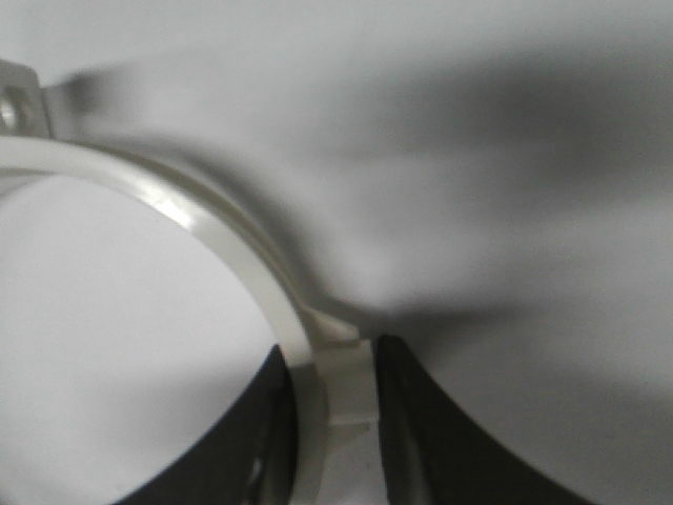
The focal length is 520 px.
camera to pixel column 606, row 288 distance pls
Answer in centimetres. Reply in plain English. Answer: Roughly 11.4 centimeters.
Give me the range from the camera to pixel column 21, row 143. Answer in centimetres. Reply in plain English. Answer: It's roughly 9.9 centimeters from the lens.
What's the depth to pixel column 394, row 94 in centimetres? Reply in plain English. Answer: About 11.4 centimeters from the camera.
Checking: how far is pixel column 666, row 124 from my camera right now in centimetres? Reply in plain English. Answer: About 10.8 centimeters.
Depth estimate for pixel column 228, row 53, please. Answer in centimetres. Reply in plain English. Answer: 11.7 centimeters, roughly.
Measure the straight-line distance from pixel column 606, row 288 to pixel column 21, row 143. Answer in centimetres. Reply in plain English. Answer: ~12.3 centimeters
